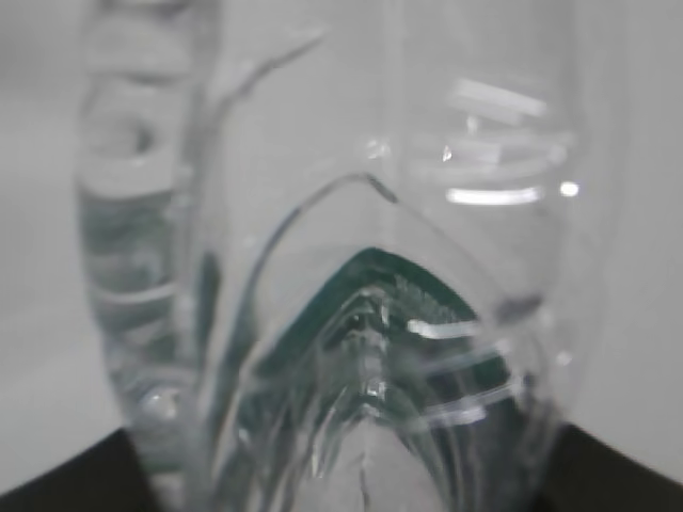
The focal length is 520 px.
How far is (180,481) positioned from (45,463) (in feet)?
0.714

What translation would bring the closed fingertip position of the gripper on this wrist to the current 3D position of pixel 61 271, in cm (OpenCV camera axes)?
(-12.1, -1.1, 10.7)

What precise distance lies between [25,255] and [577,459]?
21.1cm

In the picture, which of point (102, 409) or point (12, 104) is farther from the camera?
point (102, 409)

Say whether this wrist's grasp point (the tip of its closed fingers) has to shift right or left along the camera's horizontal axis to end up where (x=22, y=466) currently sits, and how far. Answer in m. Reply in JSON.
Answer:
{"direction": "left", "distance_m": 0.137}

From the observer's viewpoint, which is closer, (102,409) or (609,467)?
(609,467)

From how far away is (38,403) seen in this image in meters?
0.230

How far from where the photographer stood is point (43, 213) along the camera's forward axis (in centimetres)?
21.3

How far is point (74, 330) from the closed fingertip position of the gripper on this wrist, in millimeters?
172

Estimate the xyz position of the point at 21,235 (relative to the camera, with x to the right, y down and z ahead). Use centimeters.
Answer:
(-12.6, -0.1, 20.6)

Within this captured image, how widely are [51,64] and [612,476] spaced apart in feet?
0.732

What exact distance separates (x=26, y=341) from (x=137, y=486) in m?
0.187

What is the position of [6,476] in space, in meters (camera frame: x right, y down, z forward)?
(-0.141, 0.100, 0.219)

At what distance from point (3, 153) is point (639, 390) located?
0.347 m

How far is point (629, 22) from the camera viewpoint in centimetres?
32.8

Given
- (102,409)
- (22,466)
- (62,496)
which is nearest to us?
(62,496)

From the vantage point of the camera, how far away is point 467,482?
3.54 inches

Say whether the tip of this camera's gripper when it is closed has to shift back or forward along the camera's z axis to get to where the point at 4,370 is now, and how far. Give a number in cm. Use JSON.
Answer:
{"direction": "forward", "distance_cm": 8.9}

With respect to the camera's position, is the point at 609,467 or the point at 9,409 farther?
the point at 9,409

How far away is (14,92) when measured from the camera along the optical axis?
191 mm

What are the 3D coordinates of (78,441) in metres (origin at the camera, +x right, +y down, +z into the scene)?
(-0.130, 0.100, 0.258)

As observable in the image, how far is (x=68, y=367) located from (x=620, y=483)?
243 millimetres

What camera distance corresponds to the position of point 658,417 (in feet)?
1.033

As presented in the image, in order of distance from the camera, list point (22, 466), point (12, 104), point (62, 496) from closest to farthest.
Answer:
point (62, 496) < point (12, 104) < point (22, 466)

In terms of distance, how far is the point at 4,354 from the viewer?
0.208 metres

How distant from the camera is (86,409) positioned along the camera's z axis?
0.260m

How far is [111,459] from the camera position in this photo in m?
0.070
